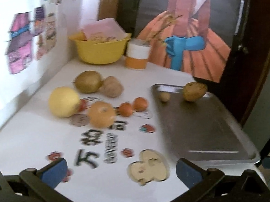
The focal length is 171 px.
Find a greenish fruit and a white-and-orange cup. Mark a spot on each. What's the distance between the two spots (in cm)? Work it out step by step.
Greenish fruit: at (88, 81), depth ≈ 37.3 cm
White-and-orange cup: at (137, 55), depth ≈ 56.4 cm
Gap across the image ≈ 18.8 cm
Depth gap = 56.4 - 37.3 = 19.1 cm
Total distance = √(gap across the image² + depth gap²) = √(18.8² + 19.1²) = 26.8 cm
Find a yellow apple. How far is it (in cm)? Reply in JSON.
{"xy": [64, 102], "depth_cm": 28.3}
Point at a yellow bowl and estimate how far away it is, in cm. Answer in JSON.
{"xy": [100, 51], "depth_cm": 52.0}
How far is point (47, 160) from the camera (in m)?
0.221
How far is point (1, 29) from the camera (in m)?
0.188
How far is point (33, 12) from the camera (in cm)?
25.0
